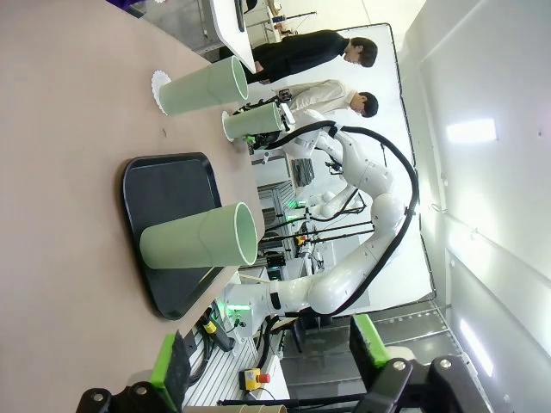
Determine the additional camera distance of point (236, 145) over the black tray at (164, 184).
a: 1.7 feet b: 3.1 feet
a
Which is farther away in this picture, point (465, 34) or point (417, 338)?
a: point (417, 338) b: point (465, 34)
a
What's the range from the camera to point (181, 128)?
a: 0.6 feet b: 2.0 feet c: 1.1 feet d: 0.3 feet
b
Which is the more distant of point (495, 353) and point (451, 123)?
a: point (495, 353) b: point (451, 123)
b
What's the depth of point (486, 243) in this frame?
a: 4.8 feet b: 2.6 feet c: 8.8 feet
c
Estimate, in the real 3D scene, the distance from point (181, 128) to point (451, 123).
a: 11.1 feet b: 16.8 feet
a
